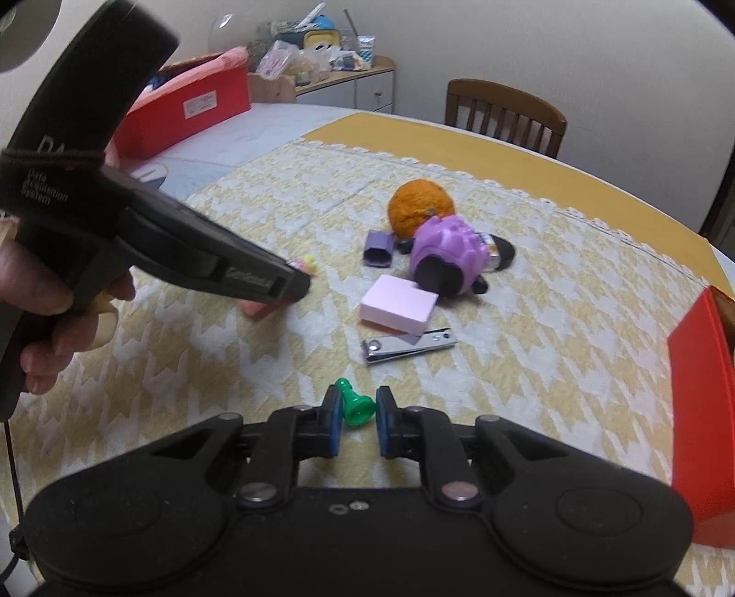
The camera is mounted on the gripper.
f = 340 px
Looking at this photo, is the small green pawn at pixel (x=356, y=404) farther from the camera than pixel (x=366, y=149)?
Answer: No.
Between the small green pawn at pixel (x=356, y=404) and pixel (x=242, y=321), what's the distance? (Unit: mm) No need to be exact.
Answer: 110
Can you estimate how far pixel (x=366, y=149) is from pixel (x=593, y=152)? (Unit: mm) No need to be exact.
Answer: 965
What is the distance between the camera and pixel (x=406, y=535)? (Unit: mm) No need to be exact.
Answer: 46
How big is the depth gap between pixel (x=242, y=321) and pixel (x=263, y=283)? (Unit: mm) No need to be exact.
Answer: 88
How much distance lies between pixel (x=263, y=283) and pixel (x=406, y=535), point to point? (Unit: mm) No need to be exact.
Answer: 106
